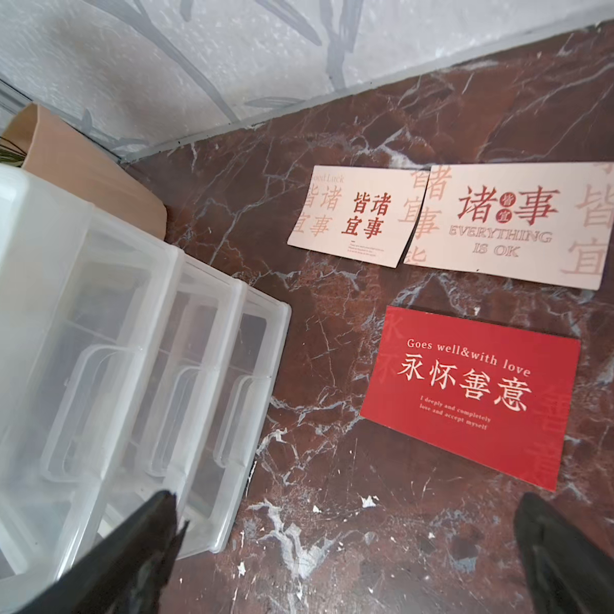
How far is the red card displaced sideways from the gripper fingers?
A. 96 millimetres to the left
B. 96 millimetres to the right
B. 96 millimetres to the right
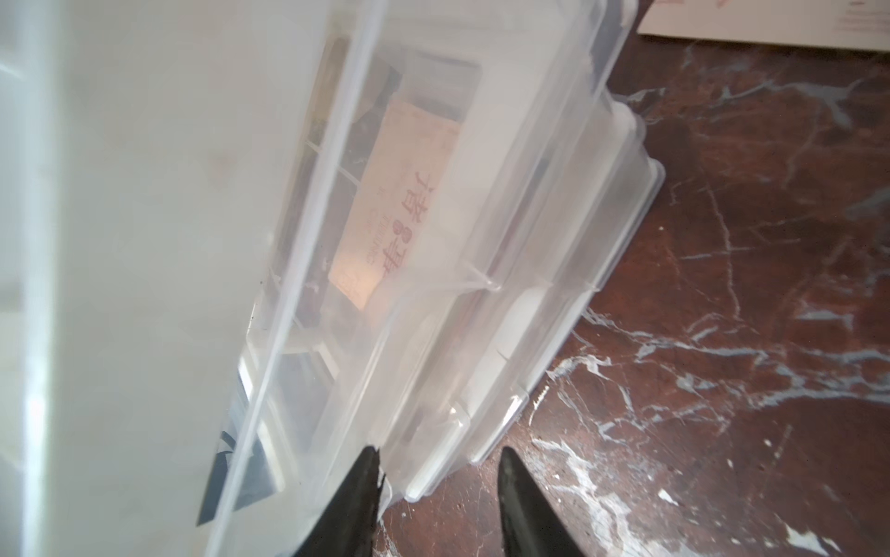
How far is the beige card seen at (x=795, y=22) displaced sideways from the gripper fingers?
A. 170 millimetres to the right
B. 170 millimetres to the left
A. 170 millimetres to the right
